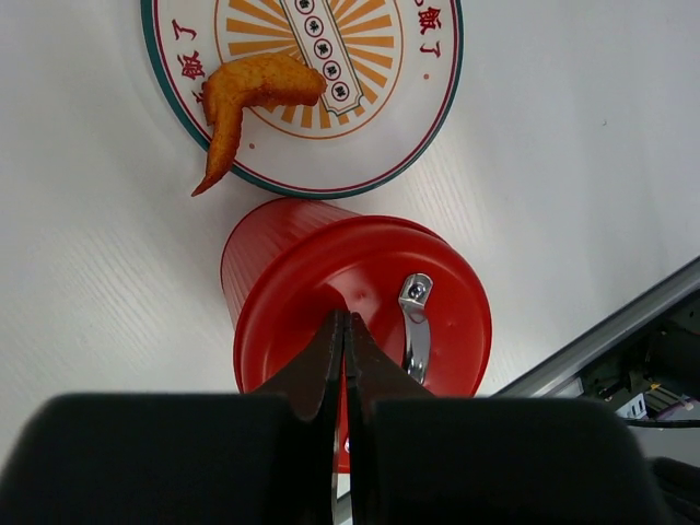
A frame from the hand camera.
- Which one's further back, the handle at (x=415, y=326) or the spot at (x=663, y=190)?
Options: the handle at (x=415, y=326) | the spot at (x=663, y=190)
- the spot at (x=663, y=190)
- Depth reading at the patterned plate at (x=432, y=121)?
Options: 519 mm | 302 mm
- 302 mm
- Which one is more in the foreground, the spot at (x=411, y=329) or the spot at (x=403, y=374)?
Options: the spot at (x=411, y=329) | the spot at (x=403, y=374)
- the spot at (x=403, y=374)
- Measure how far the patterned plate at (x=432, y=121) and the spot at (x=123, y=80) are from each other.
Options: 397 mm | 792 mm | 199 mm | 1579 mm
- 199 mm
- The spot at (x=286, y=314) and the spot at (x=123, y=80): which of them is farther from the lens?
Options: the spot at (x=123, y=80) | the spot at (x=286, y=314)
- the spot at (x=123, y=80)
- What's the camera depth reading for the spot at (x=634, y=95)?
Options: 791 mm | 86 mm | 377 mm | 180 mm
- 377 mm
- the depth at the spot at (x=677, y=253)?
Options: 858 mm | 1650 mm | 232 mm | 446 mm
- 446 mm
